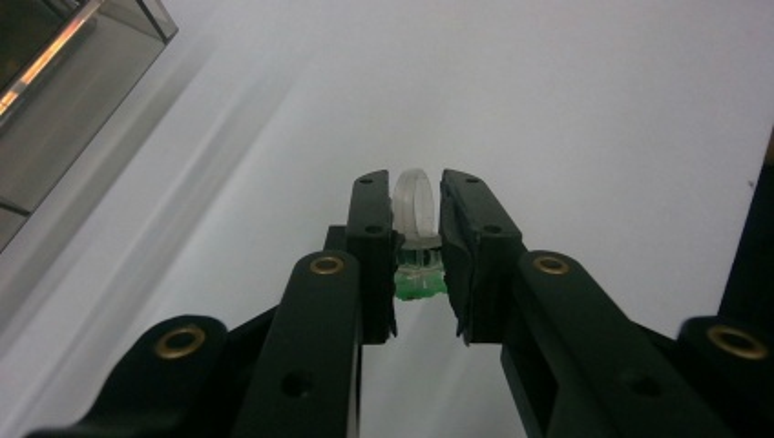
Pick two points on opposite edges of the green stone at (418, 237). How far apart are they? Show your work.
True span ≈ 3.4 cm
Edge pixels: (417, 168), (420, 298)
Span in pixels = √((420 - 417)² + (298 - 168)²) = 130 px
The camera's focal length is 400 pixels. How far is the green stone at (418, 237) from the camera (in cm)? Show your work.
Distance from the camera = focal length · true span / span in pixels = 400 · 3.4 / 130 = 10.5 cm
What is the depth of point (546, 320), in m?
0.062
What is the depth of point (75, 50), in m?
0.180
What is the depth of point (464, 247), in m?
0.086
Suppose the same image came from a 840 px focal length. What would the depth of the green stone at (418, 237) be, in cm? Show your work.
Distance from the camera = focal length · true span / span in pixels = 840 · 3.4 / 130 = 22.0 cm
